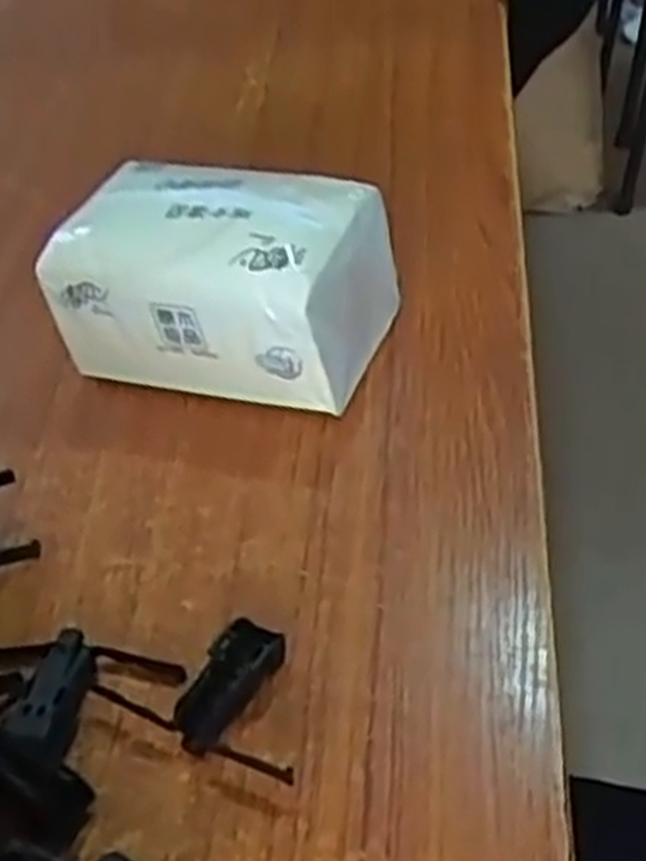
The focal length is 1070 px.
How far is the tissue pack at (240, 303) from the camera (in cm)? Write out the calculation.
Opposite edges: (38, 255), (398, 310)
Actual span ~ 16.6 cm
Apparent span = sqrt((398 - 38)**2 + (310 - 255)**2) = 364 px
Depth = focal length * actual span / apparent span = 1070 * 16.6 / 364 = 48.8 cm
